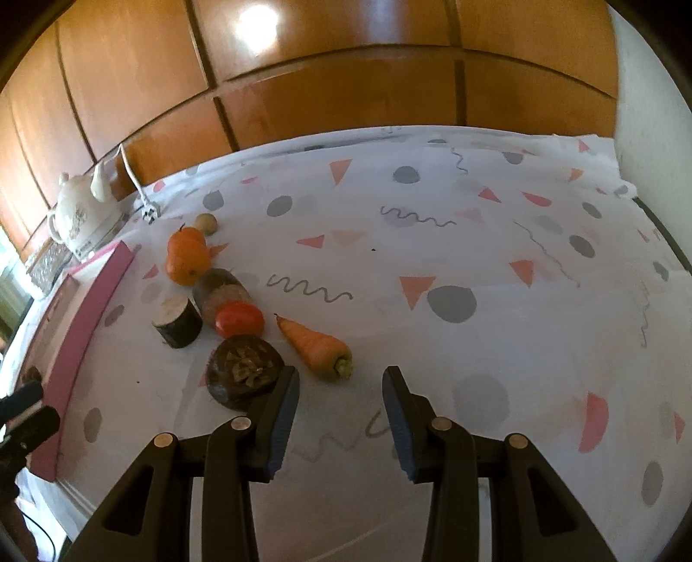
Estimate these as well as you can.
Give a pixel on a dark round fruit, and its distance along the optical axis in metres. (245, 372), 0.12 metres
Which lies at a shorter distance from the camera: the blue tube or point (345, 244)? I don't see the blue tube anywhere in the frame.
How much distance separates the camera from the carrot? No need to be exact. 0.13 metres
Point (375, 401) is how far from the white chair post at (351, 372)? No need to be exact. I don't see any white chair post in this image.
